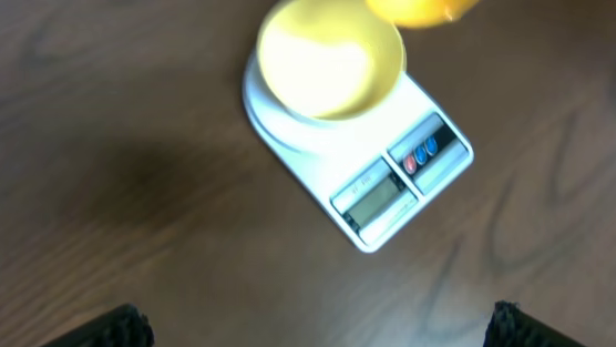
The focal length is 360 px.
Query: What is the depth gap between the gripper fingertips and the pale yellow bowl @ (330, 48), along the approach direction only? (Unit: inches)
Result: 11.6 in
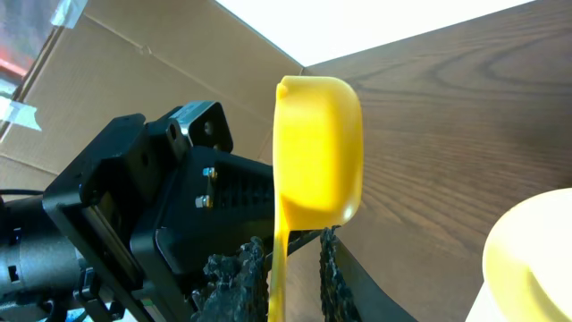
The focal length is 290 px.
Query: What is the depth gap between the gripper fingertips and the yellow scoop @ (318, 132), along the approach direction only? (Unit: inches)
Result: 0.9 in
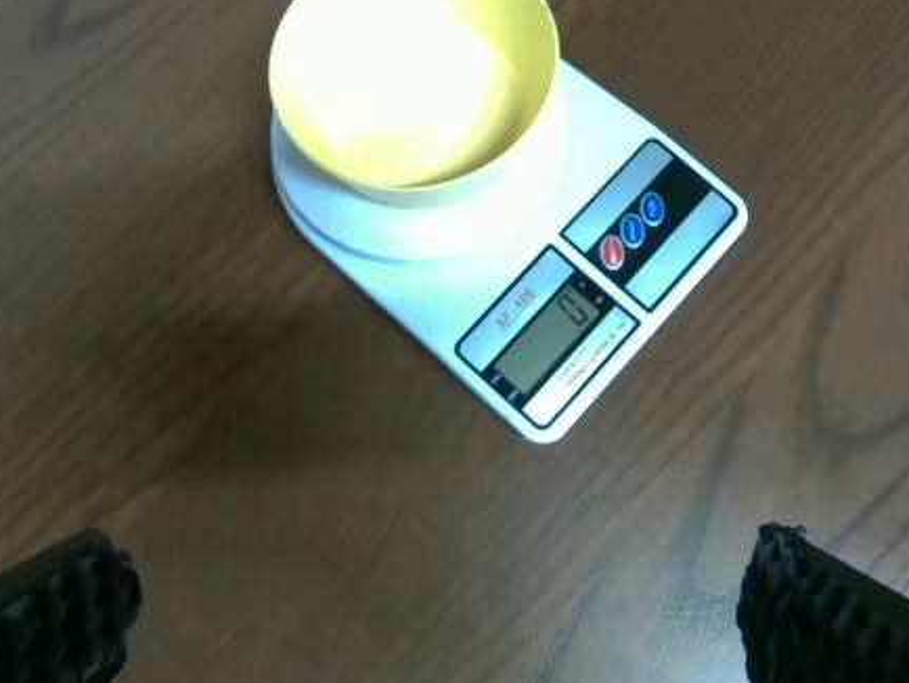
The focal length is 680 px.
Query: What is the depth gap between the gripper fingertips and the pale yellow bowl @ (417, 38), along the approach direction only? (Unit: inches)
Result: 11.1 in
